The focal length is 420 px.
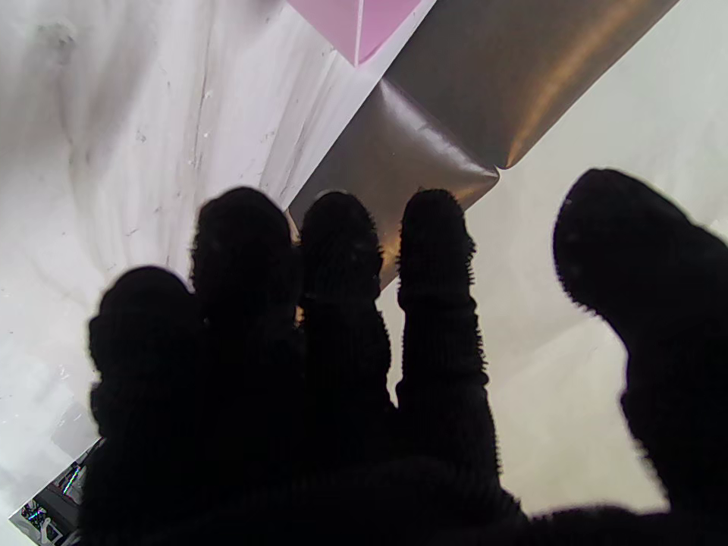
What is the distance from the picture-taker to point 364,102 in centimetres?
49.5

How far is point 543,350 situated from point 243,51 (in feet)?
1.49

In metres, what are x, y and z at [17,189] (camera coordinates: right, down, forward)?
(-0.132, -0.032, 0.148)

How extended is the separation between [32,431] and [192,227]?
25.0cm

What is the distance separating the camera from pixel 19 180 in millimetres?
146

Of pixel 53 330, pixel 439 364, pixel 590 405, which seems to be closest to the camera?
pixel 439 364

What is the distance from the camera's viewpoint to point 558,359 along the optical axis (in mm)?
504

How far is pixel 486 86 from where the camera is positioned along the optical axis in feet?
1.49

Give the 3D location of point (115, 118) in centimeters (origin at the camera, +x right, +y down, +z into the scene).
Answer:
(-10.4, -6.4, 16.6)

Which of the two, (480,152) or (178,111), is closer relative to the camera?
(178,111)

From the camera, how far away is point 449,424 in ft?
0.32

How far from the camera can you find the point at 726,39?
1.310ft

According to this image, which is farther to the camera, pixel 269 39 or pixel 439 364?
pixel 269 39

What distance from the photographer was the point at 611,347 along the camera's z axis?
486 millimetres

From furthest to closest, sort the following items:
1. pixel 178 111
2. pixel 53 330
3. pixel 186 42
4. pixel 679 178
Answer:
1. pixel 679 178
2. pixel 53 330
3. pixel 178 111
4. pixel 186 42

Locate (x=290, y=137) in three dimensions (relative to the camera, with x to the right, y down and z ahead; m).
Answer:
(-0.067, -0.122, 0.371)

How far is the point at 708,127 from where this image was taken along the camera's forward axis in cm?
41.7

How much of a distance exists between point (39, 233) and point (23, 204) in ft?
0.08

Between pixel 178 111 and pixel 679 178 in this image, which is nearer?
pixel 178 111

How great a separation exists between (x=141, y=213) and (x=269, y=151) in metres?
0.14

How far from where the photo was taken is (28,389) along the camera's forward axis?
0.28m

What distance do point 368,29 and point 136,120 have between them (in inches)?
4.37
